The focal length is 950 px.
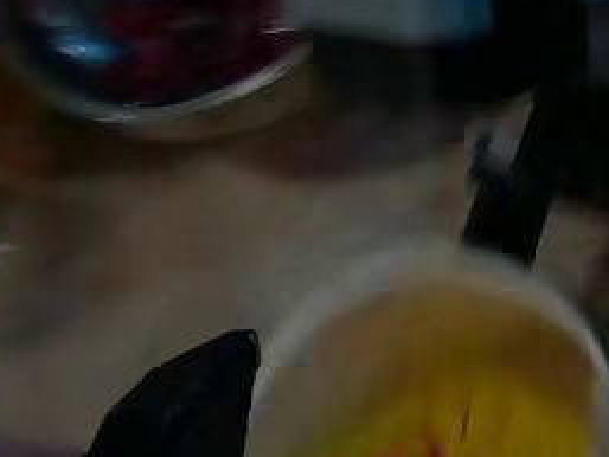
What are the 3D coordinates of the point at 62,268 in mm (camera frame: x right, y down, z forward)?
(-97, 17, 409)

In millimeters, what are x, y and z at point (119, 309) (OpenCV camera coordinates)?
(-72, 32, 393)

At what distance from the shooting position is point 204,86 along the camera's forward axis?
346mm

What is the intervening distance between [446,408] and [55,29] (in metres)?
0.246

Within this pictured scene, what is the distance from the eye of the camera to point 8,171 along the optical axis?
1.367 ft

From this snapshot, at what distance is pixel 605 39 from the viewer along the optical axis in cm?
16.5

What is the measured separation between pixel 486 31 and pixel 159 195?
0.889 feet

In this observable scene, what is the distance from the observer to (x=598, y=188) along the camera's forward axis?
196mm

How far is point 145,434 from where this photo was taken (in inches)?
3.33

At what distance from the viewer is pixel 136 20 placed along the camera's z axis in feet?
1.191

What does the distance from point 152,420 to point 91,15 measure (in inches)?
11.71

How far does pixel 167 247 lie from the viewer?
15.21 inches

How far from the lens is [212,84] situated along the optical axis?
0.346 m

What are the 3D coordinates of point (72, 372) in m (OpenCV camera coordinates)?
(-0.091, 0.058, 0.399)

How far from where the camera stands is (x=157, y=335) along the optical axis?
38.1cm

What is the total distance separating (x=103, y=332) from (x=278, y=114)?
13.0 centimetres
